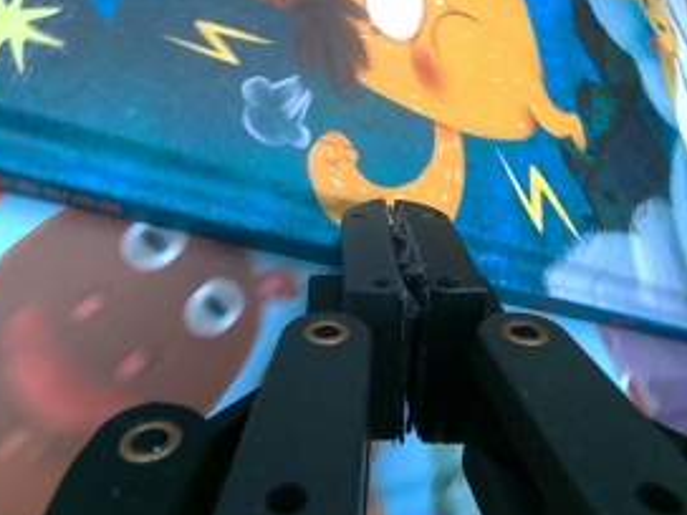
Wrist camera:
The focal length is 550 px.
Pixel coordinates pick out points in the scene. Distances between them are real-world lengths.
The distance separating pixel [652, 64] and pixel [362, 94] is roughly 133 mm.
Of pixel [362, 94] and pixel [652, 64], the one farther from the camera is pixel [652, 64].
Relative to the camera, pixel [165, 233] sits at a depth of 110 mm.
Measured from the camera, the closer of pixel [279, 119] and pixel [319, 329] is pixel [319, 329].
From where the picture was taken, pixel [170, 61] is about 116 mm away.
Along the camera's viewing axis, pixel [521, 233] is 150 mm out.
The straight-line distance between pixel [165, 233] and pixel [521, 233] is 94 mm.
